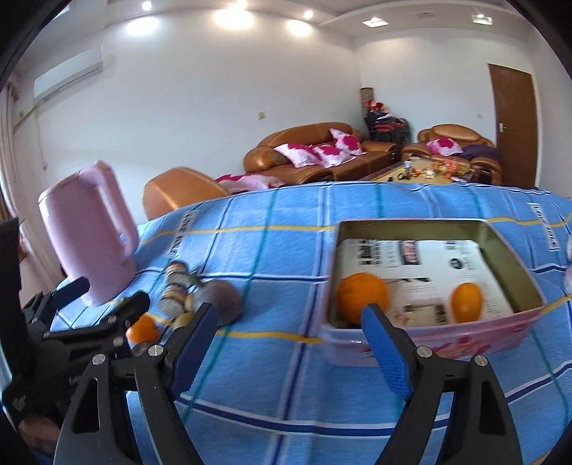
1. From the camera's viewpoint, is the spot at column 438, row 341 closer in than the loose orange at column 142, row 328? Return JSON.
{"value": true}
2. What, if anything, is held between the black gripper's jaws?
Nothing
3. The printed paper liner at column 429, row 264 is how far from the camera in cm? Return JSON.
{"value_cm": 21.2}
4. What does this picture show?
Black gripper jaws reach over a table with a blue checked cloth, a pink pitcher, a few small round items and a tray holding two orange fruits, with brown sofas in the room behind.
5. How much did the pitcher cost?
I can't tell the pitcher's price from the photo.
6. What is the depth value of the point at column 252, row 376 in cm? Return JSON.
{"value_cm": 14.8}
